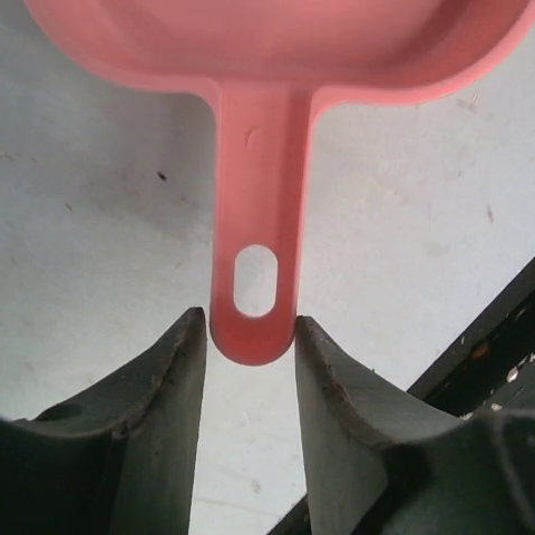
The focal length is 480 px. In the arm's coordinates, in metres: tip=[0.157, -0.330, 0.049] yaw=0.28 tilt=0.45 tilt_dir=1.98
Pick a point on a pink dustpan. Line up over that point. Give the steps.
Pink dustpan: at (279, 58)
Going straight down, the gripper lands at: (248, 326)
Error right in the image ≈ 0.008 m
Error up in the image ≈ 0.076 m
Image right, in the arm's axes = (cos(yaw), sin(yaw)) = (cos(0.28), sin(0.28)) = (0.961, 0.276)
Image up, in the arm's axes = (-sin(yaw), cos(yaw)) = (-0.276, 0.961)
Move = error right · image right + error up · image up = 0.008 · (0.961, 0.276) + 0.076 · (-0.276, 0.961) = (-0.013, 0.075) m
Target = tip + move = (0.157, -0.330) + (-0.013, 0.075) = (0.144, -0.255) m
Distance to move = √((-0.013)² + 0.075²) = 0.076 m
Lined up before moving (within 0.02 m)? 0.076 ≥ 0.02, so no
